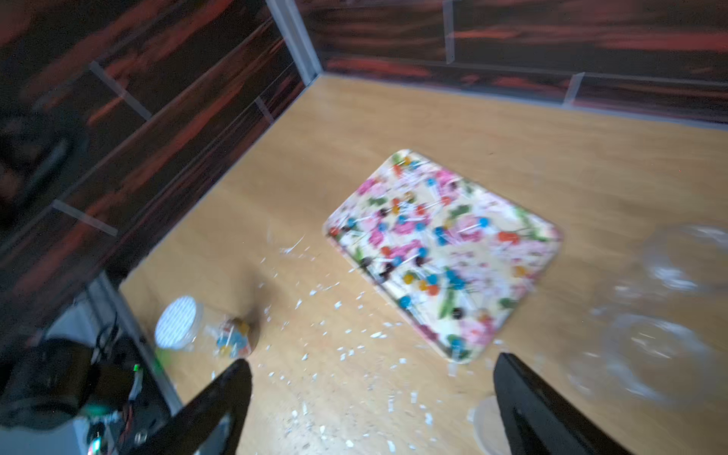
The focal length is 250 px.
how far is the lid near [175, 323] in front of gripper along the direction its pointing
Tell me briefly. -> Approximately 6.3 inches.
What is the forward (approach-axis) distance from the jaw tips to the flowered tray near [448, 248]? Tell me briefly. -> Something like 10.2 inches.
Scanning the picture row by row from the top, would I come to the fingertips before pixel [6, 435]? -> Yes.
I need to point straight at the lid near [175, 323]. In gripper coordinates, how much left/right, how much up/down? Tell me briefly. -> Shift 9.2 inches to the left and 5.7 inches down.
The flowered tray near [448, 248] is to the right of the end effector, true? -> yes
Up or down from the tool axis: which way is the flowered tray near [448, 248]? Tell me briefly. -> Move down.
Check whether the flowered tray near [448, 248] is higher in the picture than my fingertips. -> Yes.
